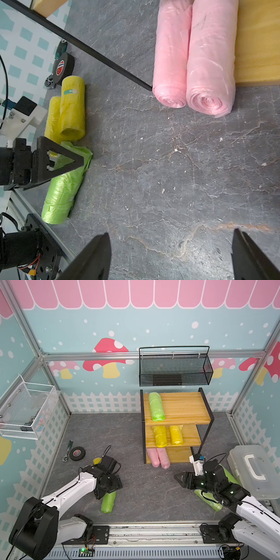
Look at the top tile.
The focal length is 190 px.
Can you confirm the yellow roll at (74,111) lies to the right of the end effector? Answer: Nope.
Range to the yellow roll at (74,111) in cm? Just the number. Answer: 40.5
